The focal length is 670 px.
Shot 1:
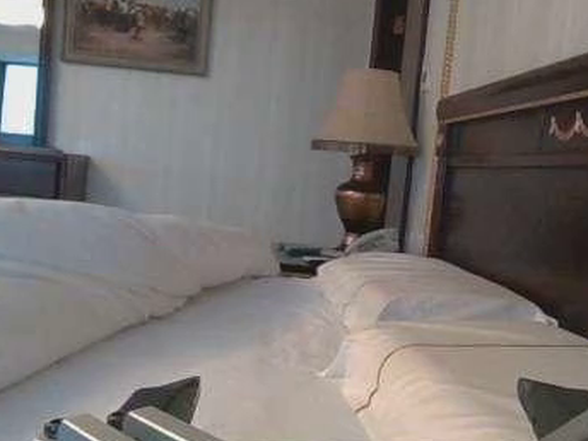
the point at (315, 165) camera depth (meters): 3.94
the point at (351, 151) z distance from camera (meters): 2.62
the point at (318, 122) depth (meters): 3.94
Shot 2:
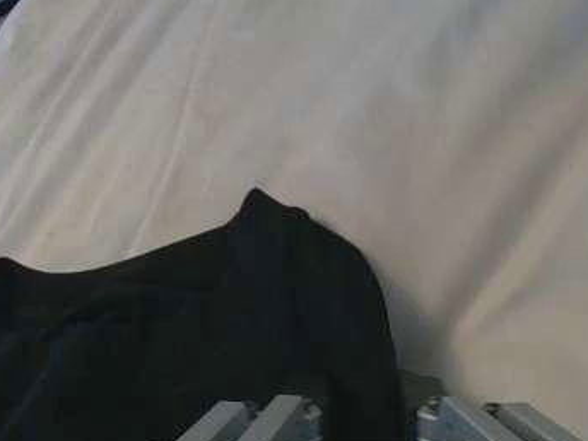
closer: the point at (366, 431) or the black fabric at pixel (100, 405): point at (366, 431)
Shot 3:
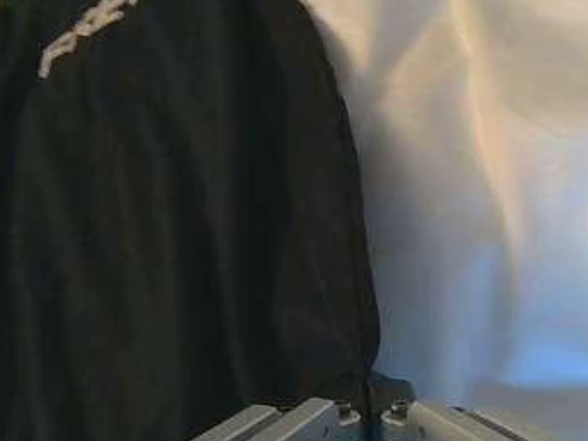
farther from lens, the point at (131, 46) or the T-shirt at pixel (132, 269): point at (131, 46)
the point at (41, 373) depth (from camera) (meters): 0.39
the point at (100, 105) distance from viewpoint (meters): 0.49
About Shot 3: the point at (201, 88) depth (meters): 0.40
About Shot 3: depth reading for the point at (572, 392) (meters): 0.23
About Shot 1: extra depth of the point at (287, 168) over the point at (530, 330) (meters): 2.87
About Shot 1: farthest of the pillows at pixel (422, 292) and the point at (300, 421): pillows at pixel (422, 292)
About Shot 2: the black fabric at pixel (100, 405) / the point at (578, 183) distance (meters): 0.18
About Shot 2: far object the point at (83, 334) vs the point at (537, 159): point at (83, 334)
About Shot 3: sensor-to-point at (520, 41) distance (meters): 0.29
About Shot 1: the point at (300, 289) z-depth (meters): 1.85
